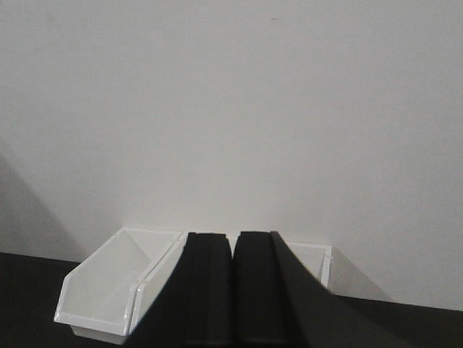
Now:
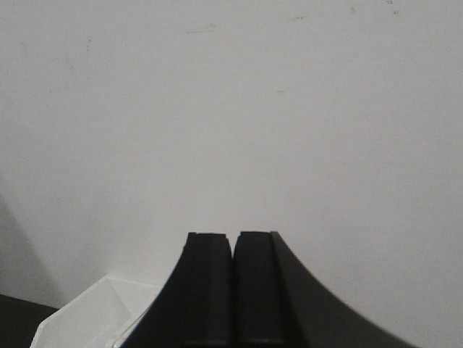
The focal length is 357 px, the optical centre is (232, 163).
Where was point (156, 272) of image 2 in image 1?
[170, 220]
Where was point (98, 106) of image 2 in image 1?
[87, 57]
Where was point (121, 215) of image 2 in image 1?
[128, 168]
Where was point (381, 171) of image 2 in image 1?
[390, 94]
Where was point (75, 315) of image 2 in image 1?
[98, 266]
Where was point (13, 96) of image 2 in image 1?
out of view
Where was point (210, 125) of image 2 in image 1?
[206, 65]
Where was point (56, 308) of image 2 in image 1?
[78, 262]
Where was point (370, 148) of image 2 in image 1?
[378, 71]
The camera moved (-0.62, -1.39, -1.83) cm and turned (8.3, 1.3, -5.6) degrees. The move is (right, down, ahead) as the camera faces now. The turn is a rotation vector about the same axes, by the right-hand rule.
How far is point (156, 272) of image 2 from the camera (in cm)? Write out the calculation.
Same point in image 1: (170, 220)
Lens distortion: small
With the camera's turn undone = (170, 220) rotated by (-8.3, -1.3, 5.6) degrees = (151, 268)
Parallax in x = 151 - 156 = -5 px, too small to triangulate
Estimated depth: about 81.0 cm
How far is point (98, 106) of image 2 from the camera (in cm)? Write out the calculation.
Same point in image 1: (87, 57)
Lens distortion: small
With the camera's turn undone = (87, 57) rotated by (-8.3, -1.3, 5.6) degrees = (91, 97)
Parallax in y = 97 - 106 = -9 px, too small to triangulate
Estimated depth: about 78.5 cm
